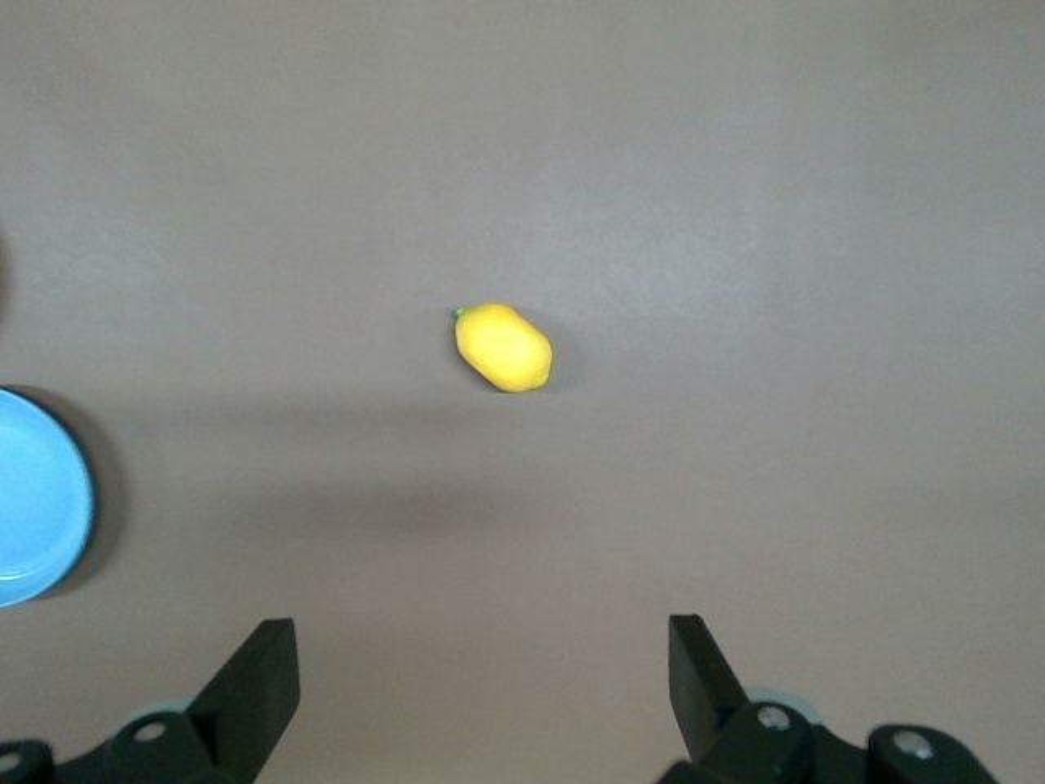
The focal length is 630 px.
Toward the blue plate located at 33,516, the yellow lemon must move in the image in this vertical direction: down.
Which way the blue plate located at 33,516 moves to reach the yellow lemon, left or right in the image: right.
